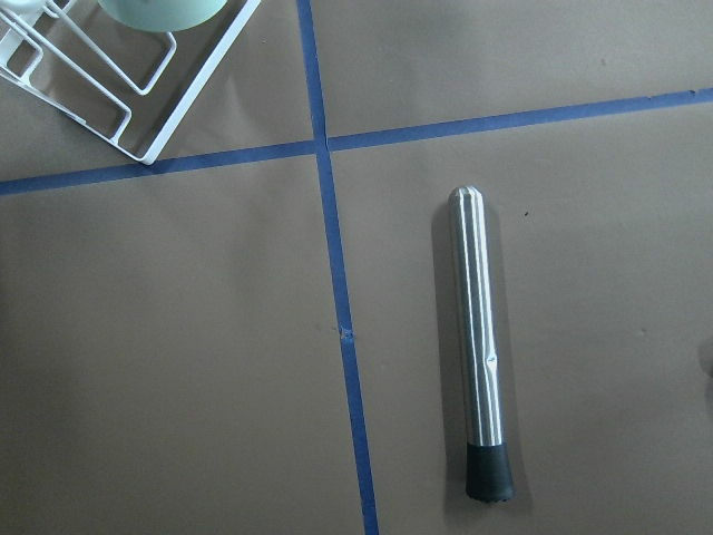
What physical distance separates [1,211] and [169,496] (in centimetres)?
23.4

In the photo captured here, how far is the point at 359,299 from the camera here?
0.363 metres

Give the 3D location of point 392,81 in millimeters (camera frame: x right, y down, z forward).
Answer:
(25, -133, 366)

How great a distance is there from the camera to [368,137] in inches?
14.42

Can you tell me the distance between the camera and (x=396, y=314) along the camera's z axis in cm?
36.3

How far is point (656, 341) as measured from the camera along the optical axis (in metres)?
0.361

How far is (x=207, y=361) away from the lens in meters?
0.363

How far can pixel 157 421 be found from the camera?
0.362 m

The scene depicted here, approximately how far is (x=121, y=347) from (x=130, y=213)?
0.309ft

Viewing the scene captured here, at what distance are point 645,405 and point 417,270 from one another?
7.26 inches

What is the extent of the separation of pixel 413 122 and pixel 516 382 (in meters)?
0.196

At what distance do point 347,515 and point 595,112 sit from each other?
33.2 cm

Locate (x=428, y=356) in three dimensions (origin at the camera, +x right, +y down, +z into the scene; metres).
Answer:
(0.050, 0.060, 0.362)

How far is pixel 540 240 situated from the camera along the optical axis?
0.364 m

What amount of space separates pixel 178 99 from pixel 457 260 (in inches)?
8.87

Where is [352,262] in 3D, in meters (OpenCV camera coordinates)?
(-0.003, -0.006, 0.364)

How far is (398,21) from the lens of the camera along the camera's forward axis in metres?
0.367

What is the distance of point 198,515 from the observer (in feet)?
1.184
